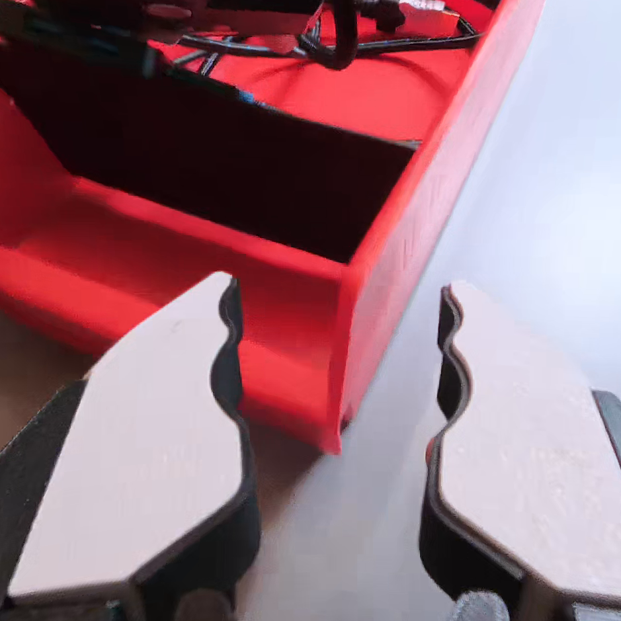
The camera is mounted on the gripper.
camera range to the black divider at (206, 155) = 20.8 centimeters.
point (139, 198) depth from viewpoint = 27.5 centimeters.
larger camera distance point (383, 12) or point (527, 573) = Point (383, 12).
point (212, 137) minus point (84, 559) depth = 13.2 centimeters.
